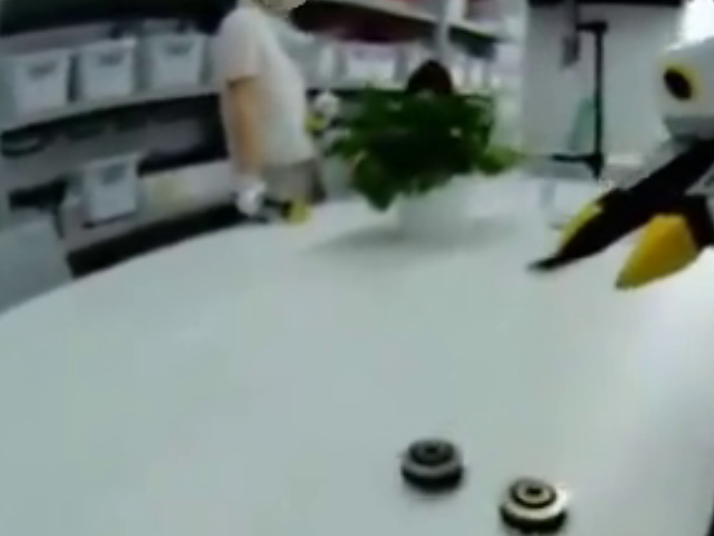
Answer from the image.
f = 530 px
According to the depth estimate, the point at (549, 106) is 5.2m from the camera.
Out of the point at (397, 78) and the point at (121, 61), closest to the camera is the point at (121, 61).
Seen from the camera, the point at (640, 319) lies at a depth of 0.6m.
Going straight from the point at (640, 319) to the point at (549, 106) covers 5.1m.
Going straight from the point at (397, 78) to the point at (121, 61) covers 1.9m.
